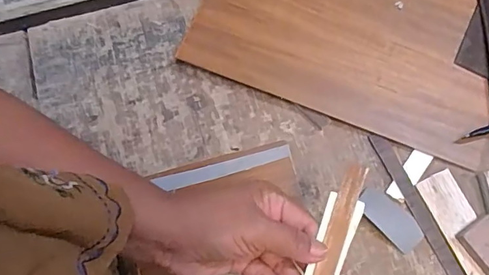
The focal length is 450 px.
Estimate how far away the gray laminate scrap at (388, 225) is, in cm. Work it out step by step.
Edges: (363, 191), (418, 245)
Physical size ~ 8.0 cm
Apparent size = sqrt((418 - 363)**2 + (245 - 191)**2) = 77 px
Depth = focal length * physical size / apparent size = 450 * 8.0 / 77 = 46.8 cm
